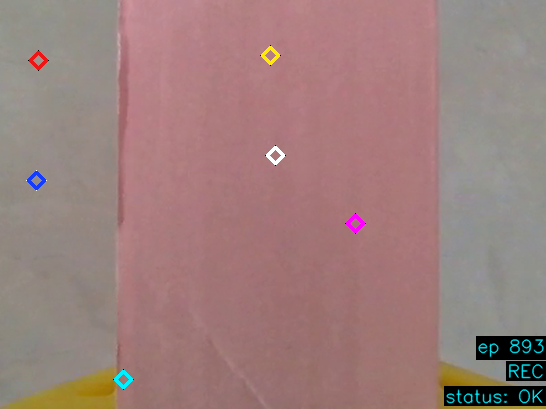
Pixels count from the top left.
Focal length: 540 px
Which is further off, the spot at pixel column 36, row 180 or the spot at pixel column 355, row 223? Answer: spot at pixel column 36, row 180
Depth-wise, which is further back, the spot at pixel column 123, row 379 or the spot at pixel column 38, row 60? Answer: spot at pixel column 38, row 60
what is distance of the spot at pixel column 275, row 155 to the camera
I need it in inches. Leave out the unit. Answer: 2.6
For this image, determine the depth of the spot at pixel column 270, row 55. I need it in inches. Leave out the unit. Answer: 2.6
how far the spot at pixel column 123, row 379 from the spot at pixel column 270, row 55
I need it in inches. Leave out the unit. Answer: 1.7
